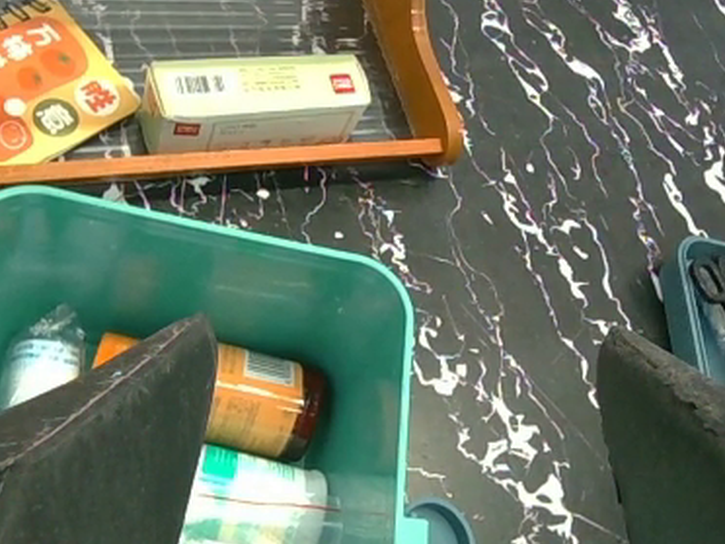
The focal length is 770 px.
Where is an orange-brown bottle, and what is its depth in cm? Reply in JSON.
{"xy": [271, 398], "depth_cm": 32.6}
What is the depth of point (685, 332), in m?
0.475
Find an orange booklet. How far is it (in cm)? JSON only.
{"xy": [16, 88], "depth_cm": 38.8}
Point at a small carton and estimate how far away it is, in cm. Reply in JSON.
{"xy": [293, 98], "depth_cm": 39.9}
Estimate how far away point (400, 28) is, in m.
0.495
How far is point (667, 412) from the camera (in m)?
0.109
